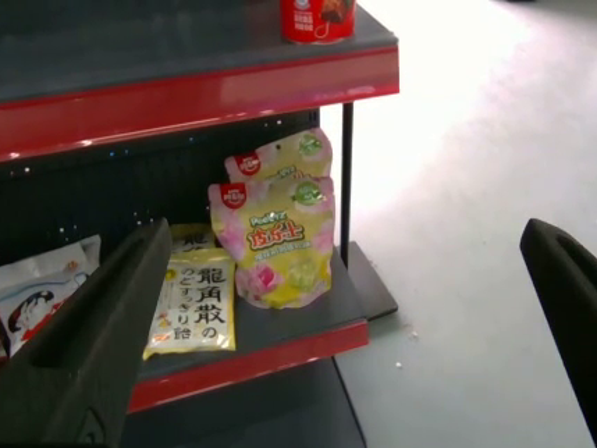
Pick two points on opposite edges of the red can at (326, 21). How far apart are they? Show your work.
Actual size ≈ 6.4 cm
Edge pixels: (281, 21), (354, 21)
Size in pixels = 354 − 281 = 73 px
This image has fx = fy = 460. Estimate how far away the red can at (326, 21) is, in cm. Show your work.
Depth = focal length × actual size ÷ size in pixels = 460 × 6.4 ÷ 73 = 40.3 cm
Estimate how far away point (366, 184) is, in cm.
178.5
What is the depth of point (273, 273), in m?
0.734
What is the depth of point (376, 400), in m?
1.211
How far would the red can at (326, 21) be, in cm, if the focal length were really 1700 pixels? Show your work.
Depth = focal length × actual size ÷ size in pixels = 1700 × 6.4 ÷ 73 = 149.0 cm
